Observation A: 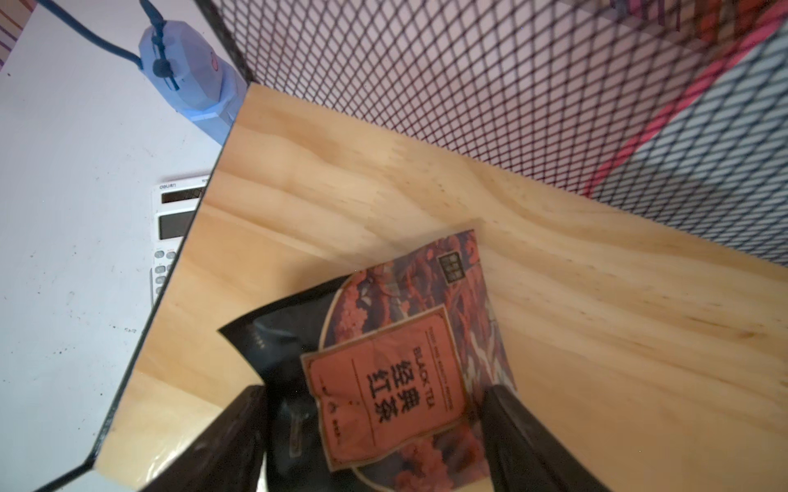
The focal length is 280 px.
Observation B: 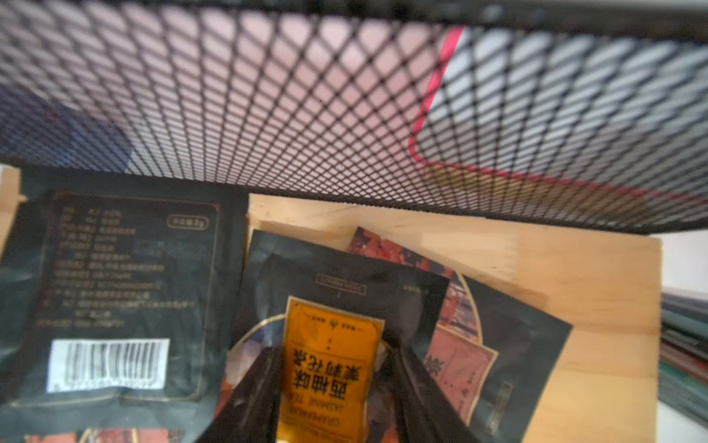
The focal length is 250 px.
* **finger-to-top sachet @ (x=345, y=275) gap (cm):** 3.1
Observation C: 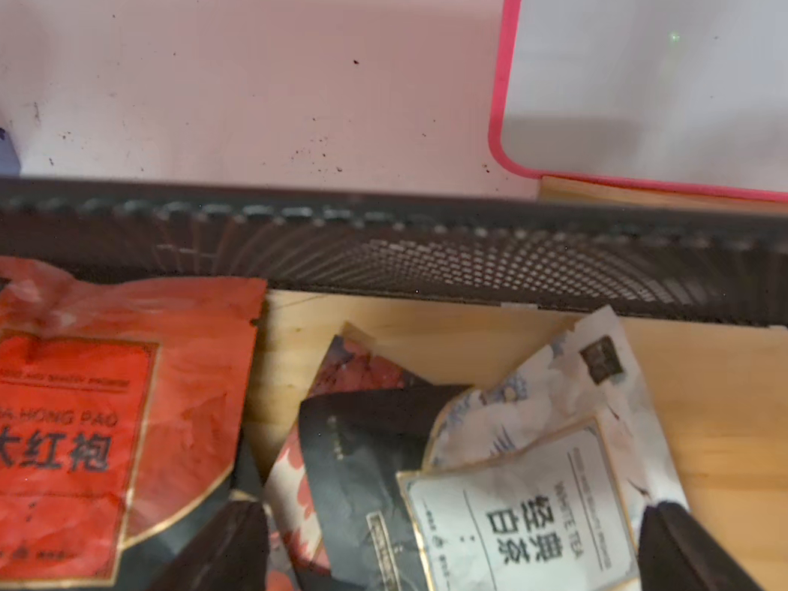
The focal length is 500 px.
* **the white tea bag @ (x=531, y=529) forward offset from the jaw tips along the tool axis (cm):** 1.3
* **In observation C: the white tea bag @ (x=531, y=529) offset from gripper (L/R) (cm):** right 1.3
